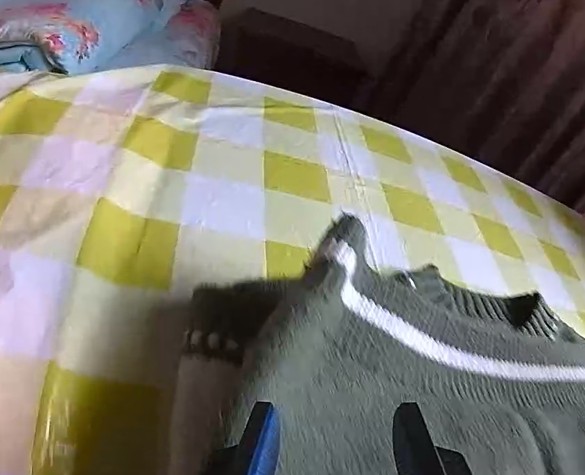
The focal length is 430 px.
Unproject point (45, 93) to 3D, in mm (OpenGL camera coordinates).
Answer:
(-210, 128, -307)

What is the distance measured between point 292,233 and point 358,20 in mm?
1572

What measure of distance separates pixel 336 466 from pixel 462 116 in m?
1.140

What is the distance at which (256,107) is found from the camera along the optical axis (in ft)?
1.381

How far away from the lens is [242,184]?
32.0 centimetres

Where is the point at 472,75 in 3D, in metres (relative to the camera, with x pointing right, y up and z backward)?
(0.501, 0.487, -1.101)

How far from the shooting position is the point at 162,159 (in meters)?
0.309

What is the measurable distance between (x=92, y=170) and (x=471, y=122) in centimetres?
104.6

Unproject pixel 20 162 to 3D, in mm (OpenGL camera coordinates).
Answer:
(-184, 57, -245)

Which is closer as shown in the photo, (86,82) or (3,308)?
(3,308)

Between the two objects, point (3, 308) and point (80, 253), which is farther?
point (80, 253)

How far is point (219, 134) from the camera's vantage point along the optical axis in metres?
0.359

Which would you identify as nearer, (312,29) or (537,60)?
(537,60)

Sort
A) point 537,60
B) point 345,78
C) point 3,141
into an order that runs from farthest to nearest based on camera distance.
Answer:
point 345,78 → point 537,60 → point 3,141

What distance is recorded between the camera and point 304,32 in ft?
4.984

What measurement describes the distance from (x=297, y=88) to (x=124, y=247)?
1345 mm

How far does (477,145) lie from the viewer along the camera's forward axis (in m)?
1.027

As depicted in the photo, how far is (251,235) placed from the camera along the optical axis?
0.930 feet

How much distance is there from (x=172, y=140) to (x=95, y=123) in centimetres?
6.5

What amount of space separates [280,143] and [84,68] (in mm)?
530

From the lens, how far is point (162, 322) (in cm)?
21.1

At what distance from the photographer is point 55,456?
139mm

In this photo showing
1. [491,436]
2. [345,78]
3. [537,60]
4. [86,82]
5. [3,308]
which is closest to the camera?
[3,308]
